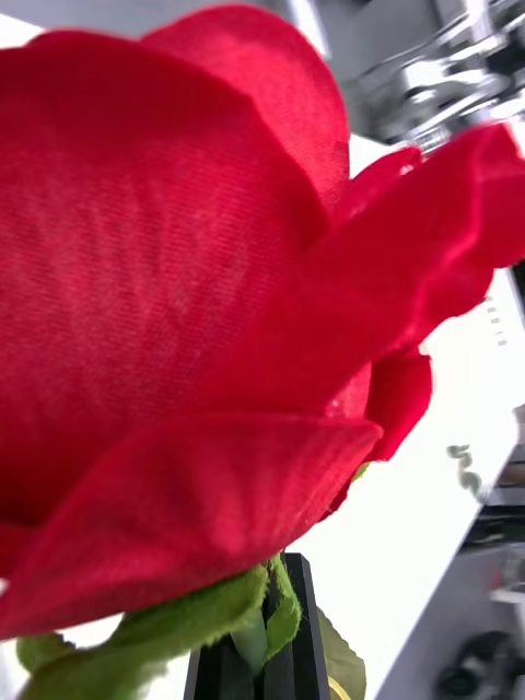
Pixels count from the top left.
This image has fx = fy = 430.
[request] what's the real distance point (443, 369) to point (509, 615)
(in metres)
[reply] 2.74 m
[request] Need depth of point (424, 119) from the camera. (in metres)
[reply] 2.12 m
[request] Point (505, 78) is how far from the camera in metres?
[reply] 1.88 m
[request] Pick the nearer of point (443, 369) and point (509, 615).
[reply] point (443, 369)
